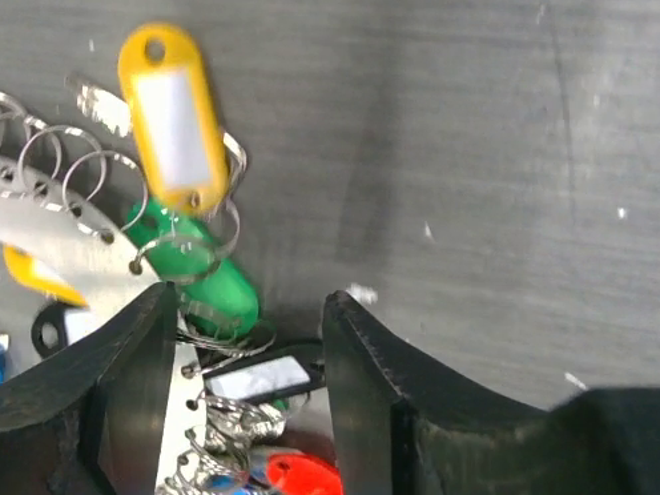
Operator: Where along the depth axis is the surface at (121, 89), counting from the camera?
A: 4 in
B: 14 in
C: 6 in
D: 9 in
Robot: C
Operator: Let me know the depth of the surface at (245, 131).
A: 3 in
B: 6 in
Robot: B
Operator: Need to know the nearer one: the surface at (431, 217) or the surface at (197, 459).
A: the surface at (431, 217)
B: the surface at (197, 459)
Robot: A
